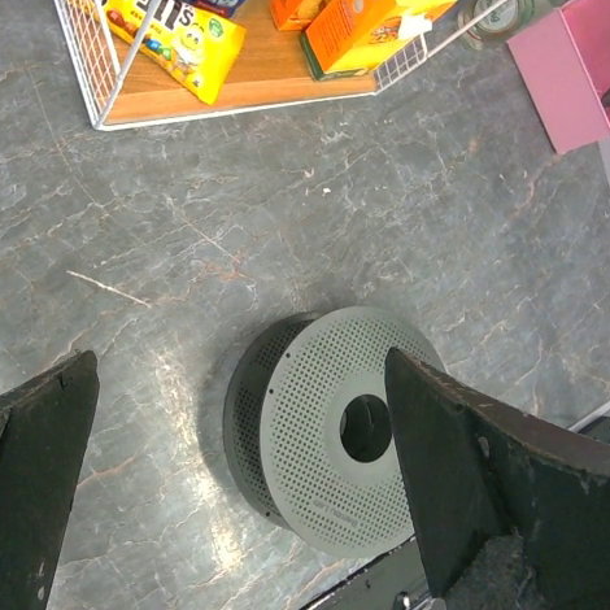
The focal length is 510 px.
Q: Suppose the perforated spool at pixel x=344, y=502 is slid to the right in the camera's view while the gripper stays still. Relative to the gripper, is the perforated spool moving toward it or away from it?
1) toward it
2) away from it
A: 2)
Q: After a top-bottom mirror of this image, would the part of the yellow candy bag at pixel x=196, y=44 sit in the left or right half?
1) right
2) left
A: 2)
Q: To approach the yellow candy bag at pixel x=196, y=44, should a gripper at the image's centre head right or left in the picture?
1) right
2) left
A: 2)
